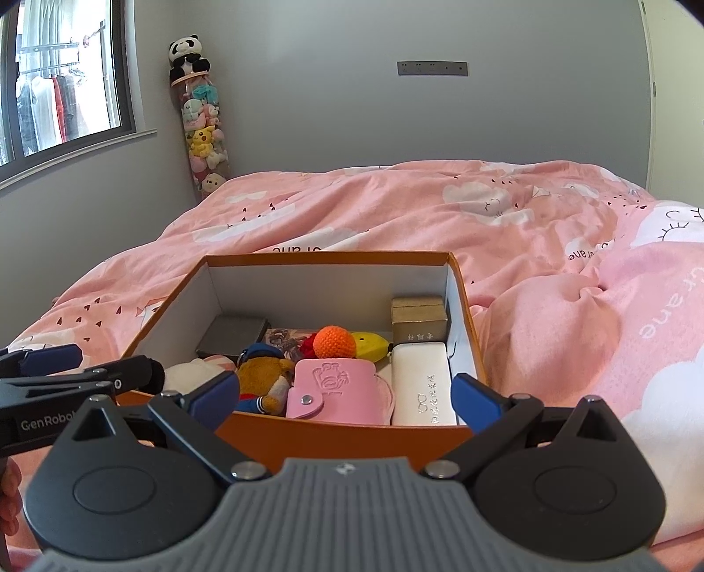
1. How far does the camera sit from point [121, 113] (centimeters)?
139.4 centimeters.
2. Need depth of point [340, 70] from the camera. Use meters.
1.690 meters.
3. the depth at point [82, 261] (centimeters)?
119.5 centimeters.
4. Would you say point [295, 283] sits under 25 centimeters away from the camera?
No.
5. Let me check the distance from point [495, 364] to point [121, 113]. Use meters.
2.182 meters.
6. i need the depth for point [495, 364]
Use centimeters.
25.8 centimeters.
